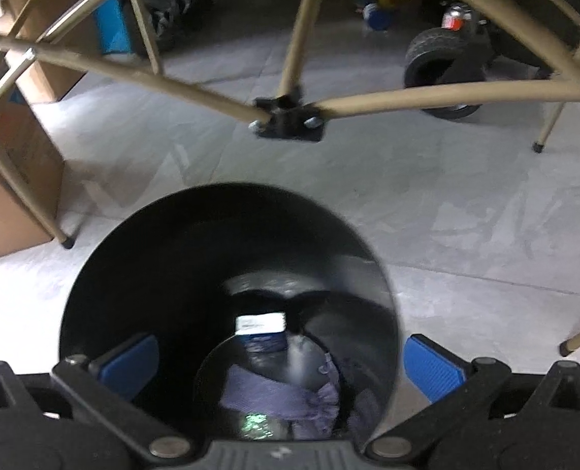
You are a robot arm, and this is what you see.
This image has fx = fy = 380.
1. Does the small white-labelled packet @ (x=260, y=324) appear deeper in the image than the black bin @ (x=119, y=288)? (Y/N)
Y
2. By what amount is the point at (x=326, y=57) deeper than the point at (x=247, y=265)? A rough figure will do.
~48 centimeters
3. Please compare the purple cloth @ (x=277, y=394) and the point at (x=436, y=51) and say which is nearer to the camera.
the purple cloth @ (x=277, y=394)
